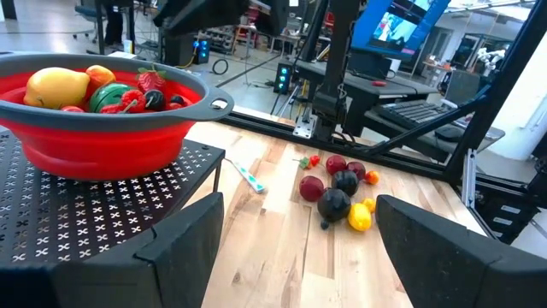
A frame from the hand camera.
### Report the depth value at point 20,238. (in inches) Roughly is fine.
7

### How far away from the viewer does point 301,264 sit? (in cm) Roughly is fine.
39

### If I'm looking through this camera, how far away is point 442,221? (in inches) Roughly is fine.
3

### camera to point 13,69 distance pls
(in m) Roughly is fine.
0.26

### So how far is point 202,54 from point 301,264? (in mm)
3848

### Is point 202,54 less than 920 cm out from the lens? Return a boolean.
True

